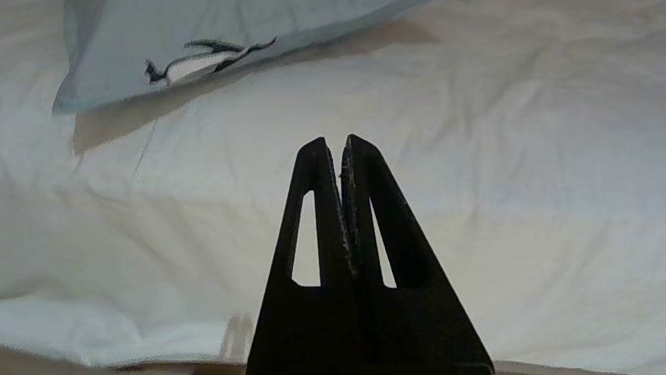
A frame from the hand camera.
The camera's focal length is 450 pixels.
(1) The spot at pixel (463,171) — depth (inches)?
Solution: 15.3 in.
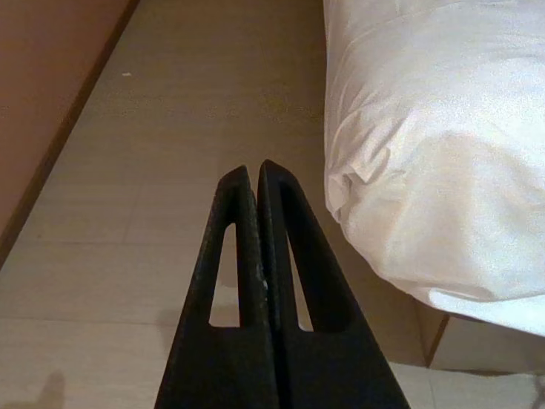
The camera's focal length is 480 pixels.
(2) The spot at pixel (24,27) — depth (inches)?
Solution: 42.3 in.
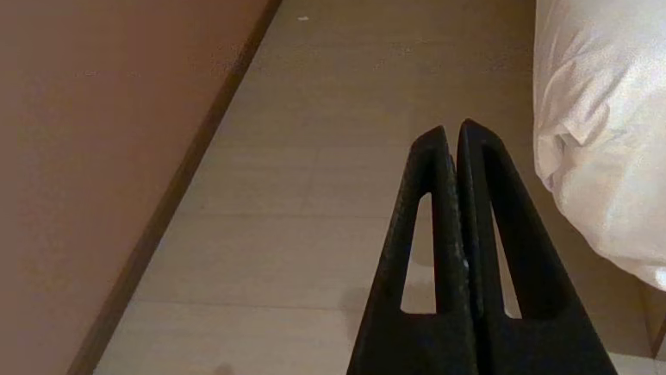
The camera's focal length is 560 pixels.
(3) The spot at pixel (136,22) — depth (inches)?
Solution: 40.9 in.
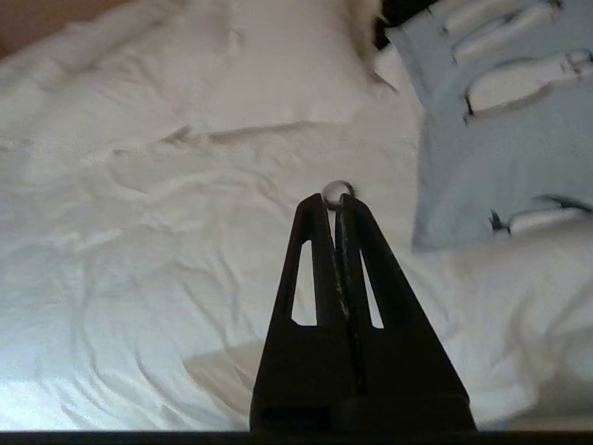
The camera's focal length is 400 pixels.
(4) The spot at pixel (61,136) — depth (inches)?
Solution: 44.2 in.
